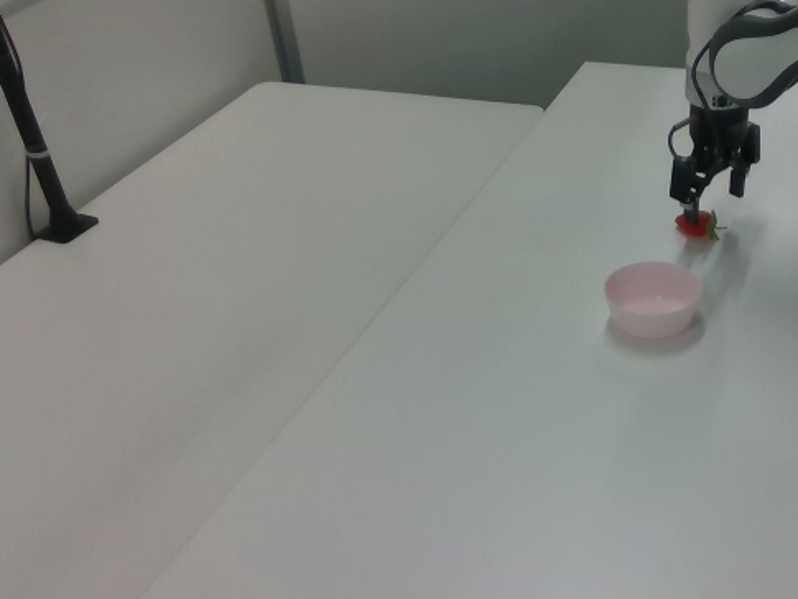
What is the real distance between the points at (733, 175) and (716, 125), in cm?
14.0
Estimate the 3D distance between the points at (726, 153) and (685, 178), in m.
0.075
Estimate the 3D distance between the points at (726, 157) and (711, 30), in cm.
19.6
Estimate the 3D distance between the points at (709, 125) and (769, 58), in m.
0.204
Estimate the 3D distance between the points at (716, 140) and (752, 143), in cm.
10.0
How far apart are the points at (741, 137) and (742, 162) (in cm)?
6.9
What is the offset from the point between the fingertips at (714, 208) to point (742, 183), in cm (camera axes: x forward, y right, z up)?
-0.1, 3.8, 3.4
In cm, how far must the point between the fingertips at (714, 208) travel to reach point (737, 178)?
5.2
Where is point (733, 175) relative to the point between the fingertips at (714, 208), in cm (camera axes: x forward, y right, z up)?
0.6, 2.6, 4.6
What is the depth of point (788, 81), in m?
1.079
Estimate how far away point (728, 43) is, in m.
1.088
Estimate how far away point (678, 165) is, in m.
1.295
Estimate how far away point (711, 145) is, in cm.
128.3
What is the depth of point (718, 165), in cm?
130.9
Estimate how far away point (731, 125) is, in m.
1.265
